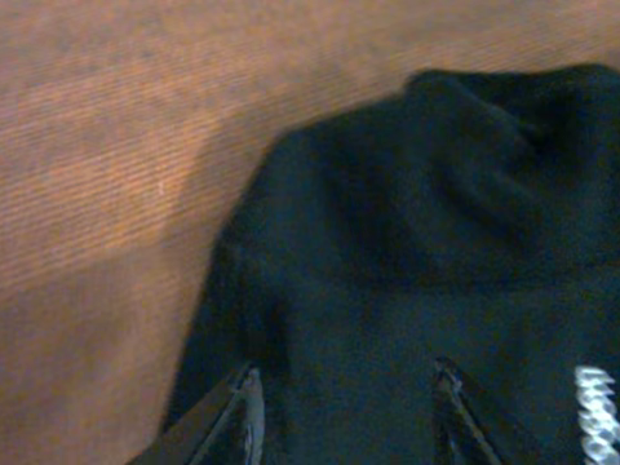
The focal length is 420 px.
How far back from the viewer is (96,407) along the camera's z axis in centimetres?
13.7

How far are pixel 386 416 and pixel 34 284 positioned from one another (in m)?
0.122

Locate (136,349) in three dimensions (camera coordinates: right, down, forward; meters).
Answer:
(-0.056, 0.038, 0.141)

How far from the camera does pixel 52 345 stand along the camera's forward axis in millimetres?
140

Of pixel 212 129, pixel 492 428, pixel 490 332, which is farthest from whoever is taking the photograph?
pixel 212 129

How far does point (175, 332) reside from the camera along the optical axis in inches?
5.62

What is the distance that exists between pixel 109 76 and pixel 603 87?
0.186m

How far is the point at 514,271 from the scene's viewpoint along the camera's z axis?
5.43 inches

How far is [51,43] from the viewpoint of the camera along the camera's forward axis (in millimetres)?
162

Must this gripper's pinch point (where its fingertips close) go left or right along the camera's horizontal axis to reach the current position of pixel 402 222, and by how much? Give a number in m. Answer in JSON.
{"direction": "right", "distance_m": 0.024}

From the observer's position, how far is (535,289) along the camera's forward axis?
136 millimetres

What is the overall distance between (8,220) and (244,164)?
79 mm

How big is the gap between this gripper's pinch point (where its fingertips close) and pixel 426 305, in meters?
0.054

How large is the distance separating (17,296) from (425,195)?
13.8cm

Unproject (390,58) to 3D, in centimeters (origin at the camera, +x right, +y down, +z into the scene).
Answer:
(3.3, -7.2, 17.0)

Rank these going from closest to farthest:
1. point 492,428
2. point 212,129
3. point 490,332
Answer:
point 492,428 < point 490,332 < point 212,129

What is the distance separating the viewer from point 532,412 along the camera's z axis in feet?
0.429

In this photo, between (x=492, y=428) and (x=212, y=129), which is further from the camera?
(x=212, y=129)

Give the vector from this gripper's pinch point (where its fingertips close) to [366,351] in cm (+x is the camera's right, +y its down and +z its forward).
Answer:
(1.0, 0.5, 4.1)

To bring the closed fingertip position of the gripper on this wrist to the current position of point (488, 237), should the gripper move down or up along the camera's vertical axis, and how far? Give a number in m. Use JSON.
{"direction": "up", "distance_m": 0.032}

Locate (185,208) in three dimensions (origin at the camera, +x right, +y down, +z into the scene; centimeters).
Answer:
(-4.3, -0.8, 15.2)

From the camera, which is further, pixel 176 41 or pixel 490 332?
pixel 176 41

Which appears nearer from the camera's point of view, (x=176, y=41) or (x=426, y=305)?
(x=426, y=305)

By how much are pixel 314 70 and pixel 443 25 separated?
0.202 ft

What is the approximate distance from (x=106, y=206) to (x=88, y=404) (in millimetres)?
64

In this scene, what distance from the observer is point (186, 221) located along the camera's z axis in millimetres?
151

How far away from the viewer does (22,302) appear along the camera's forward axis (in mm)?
142
